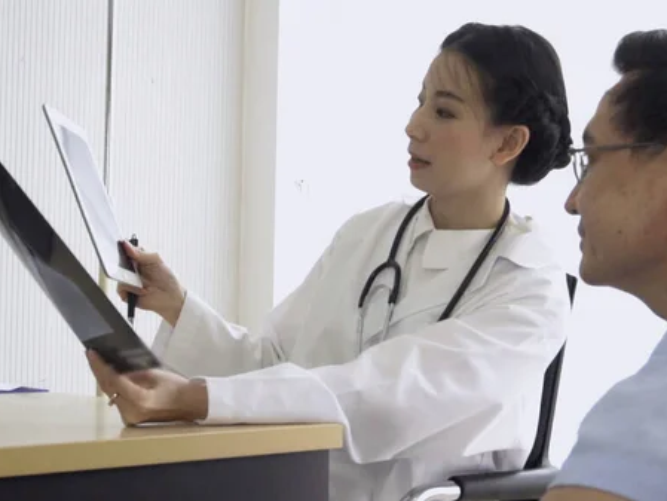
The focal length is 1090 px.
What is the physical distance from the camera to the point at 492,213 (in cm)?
175

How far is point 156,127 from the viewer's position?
10.0 feet

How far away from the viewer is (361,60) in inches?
125

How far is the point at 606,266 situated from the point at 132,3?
227cm

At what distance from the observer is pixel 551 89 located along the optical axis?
172 cm

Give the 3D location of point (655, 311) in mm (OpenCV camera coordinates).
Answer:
(298, 56, 1012)

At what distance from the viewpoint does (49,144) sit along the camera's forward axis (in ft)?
9.12

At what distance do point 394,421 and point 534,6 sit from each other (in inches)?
58.9

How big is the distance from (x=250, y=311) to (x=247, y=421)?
2149mm

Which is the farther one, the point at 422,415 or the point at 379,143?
the point at 379,143

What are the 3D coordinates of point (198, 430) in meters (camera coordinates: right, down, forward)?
(-0.13, 0.17, 1.06)

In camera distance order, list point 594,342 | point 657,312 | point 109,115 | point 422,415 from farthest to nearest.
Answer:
point 109,115 > point 594,342 > point 422,415 > point 657,312

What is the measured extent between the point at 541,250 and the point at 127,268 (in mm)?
634

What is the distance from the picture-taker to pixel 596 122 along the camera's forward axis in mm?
1023

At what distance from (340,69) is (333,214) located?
0.43 m

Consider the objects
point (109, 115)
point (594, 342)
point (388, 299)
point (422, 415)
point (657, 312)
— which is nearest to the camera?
point (657, 312)

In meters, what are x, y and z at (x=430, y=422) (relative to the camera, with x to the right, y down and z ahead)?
(0.13, 0.23, 1.44)

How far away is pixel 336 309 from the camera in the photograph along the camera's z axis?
1758 mm

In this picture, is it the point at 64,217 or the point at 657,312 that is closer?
the point at 657,312

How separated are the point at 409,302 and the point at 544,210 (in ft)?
3.17

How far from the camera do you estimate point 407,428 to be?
4.66 feet

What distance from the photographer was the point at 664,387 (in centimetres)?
73
